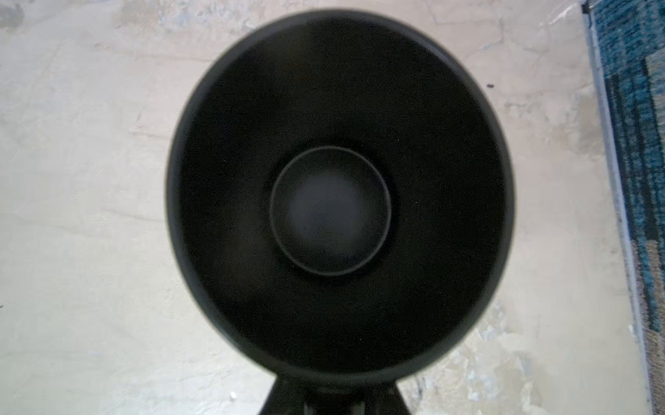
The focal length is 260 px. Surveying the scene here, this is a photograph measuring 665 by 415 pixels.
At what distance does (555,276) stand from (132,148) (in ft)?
0.862

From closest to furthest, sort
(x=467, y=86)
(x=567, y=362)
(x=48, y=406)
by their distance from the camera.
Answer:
(x=467, y=86)
(x=48, y=406)
(x=567, y=362)

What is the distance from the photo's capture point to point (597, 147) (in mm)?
173

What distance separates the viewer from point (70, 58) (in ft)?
0.497

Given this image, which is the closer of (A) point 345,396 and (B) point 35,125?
(A) point 345,396

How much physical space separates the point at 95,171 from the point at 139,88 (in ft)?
0.165

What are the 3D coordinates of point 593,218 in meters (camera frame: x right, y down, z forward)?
(0.168, 0.006, 0.170)

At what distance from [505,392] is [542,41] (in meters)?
0.213

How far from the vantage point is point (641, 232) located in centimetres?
21.1

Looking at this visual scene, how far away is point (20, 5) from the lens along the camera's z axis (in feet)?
0.496

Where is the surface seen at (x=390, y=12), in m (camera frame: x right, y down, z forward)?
(0.038, -0.121, 0.169)

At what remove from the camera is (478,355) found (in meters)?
0.158

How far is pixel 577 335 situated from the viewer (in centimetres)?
16.4

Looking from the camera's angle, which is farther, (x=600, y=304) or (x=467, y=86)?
(x=600, y=304)

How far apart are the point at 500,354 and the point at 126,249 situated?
220 mm

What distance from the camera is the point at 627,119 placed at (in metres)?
0.214

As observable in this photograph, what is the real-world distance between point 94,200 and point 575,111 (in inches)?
11.89

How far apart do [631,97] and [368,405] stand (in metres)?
0.304

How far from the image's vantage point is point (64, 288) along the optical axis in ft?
0.472

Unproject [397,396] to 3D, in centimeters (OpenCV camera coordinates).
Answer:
(1.5, 4.1, 6.3)

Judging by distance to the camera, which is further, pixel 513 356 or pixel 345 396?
pixel 513 356

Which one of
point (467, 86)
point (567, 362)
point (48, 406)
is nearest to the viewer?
point (467, 86)

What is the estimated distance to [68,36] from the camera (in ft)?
0.499
